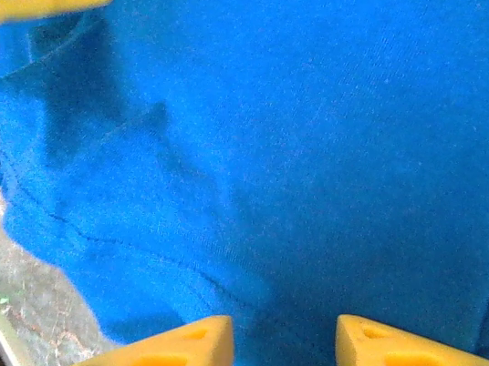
Q: how far left right up down to get on the cloth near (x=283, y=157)
I need it in m. Return JSON. Count right and down as positive.
A: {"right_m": -0.001, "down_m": -0.039}
